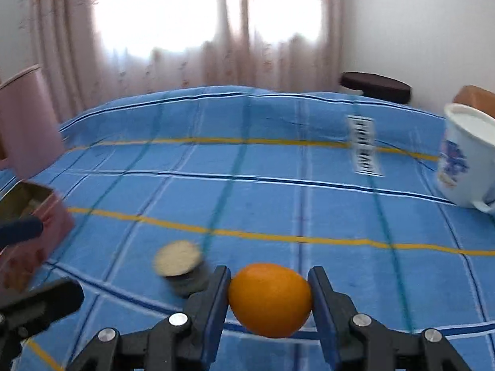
How wide does the hand have to open to take the orange at (x=270, y=299)? Answer in a sentence. -> It measures about 3.8cm.
